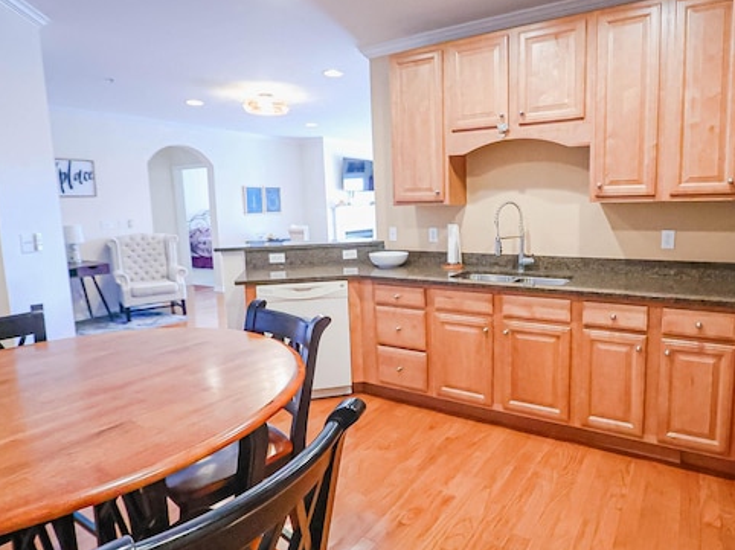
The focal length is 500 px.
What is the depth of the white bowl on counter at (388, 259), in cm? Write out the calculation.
Endpoints: (369, 258), (408, 258)
Actual size ~ 29.2 cm
Size in pixels = 408 - 369 = 39 px
Depth = focal length * actual size / size in pixels = 500 * 29.2 / 39 = 374.4 cm
